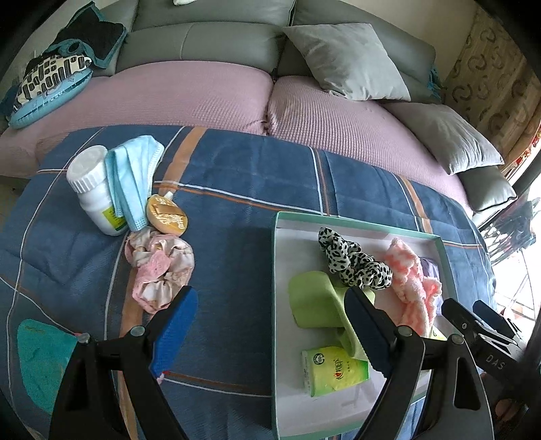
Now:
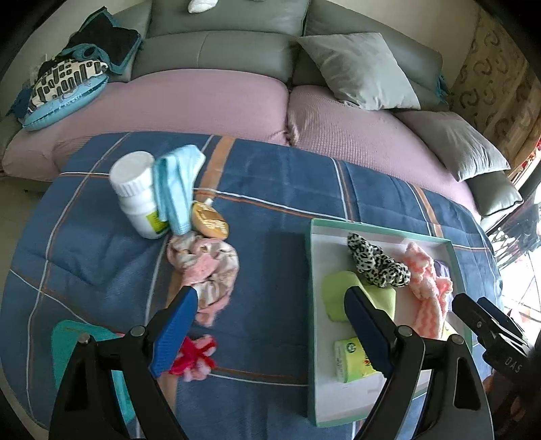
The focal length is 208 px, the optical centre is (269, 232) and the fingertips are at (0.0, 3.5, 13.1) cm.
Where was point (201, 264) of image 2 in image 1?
[154, 263]
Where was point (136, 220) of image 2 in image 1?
[95, 216]
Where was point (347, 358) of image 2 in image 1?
[314, 370]
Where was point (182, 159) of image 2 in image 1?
[132, 151]
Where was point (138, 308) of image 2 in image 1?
[98, 308]
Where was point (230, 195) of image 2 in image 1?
[193, 187]
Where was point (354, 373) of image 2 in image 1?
[322, 386]
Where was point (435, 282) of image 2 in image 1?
[422, 284]
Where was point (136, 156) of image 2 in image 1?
[92, 150]
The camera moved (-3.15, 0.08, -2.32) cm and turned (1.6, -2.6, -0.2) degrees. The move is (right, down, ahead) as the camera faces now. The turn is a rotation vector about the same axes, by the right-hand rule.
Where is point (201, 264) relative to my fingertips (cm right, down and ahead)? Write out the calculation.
Same point in image 1: (154, 263)
Lens distortion: too large to triangulate
Depth ≈ 19.7 cm
Right of the camera ≈ -6.7 cm
Down from the camera ≈ 3.2 cm
From the fingertips = (right, down, depth) - fingertips = (-6.7, 3.2, 19.7) - (0.0, 3.5, 13.1) = (-6.7, -0.3, 6.6) cm
Between the fingers? no
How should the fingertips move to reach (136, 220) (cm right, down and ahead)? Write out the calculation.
Same point in image 1: (95, 216)
Lens distortion: too large to triangulate
Depth ≈ 19.2 cm
Right of the camera ≈ -14.4 cm
Down from the camera ≈ -1.3 cm
From the fingertips = (right, down, depth) - fingertips = (-14.4, -1.3, 19.2) - (0.0, 3.5, 13.1) = (-14.4, -4.8, 6.1) cm
Between the fingers? no
